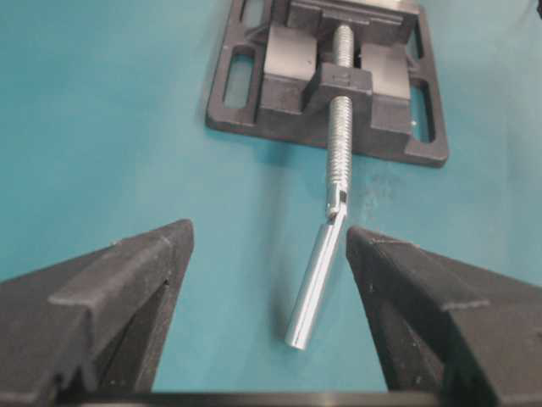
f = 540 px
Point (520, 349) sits 9 centimeters from the camera.
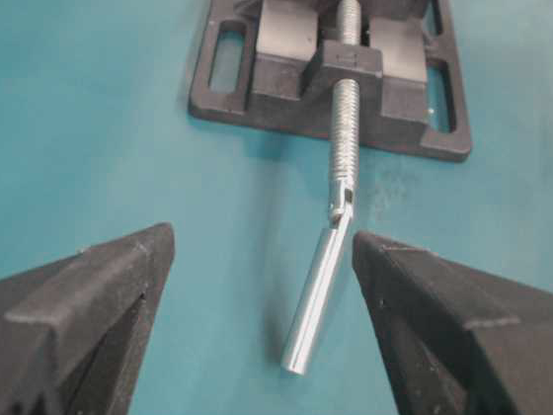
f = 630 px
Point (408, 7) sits 36 centimeters from the camera.
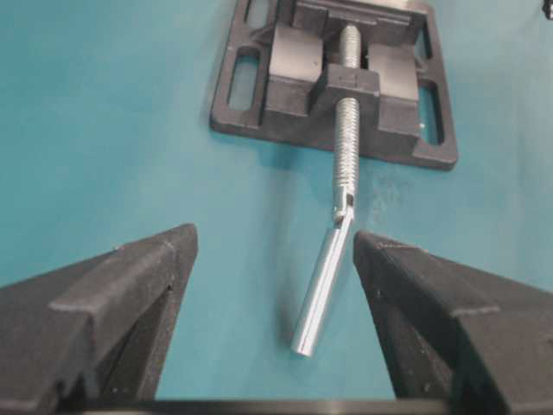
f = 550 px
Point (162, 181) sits 30 centimeters from the camera.
